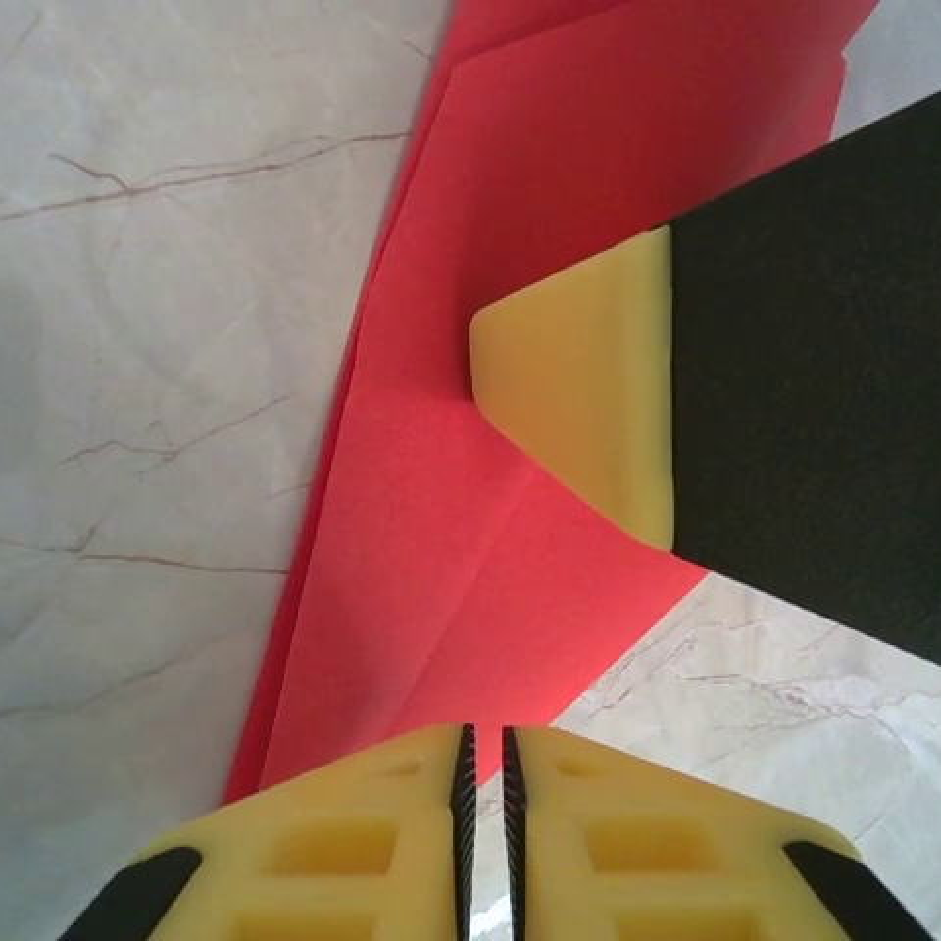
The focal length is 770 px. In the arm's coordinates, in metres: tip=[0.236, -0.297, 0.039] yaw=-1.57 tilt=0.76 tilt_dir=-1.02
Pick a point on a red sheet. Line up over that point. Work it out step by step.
Red sheet: pixel (457, 593)
Where the gripper would land: (389, 709)
Error right in the picture ≈ 0.012 m
Error up in the picture ≈ 0.015 m
Picture right, in the arm's axes = (cos(yaw), sin(yaw)) = (cos(-1.57), sin(-1.57)) = (0.001, -1.000)
Picture up, in the arm's axes = (-sin(yaw), cos(yaw)) = (1.000, 0.001)
Move = error right × picture right + error up × picture up = 0.012 × (0.001, -1.000) + 0.015 × (1.000, 0.001) = (0.015, -0.012) m
Target = tip + move = (0.236, -0.297) + (0.015, -0.012) = (0.251, -0.309) m
Length of the move = √(0.015² + (-0.012)²) = 0.019 m
Lined up before moving (within 0.02 m)? 0.019 < 0.02, so yes
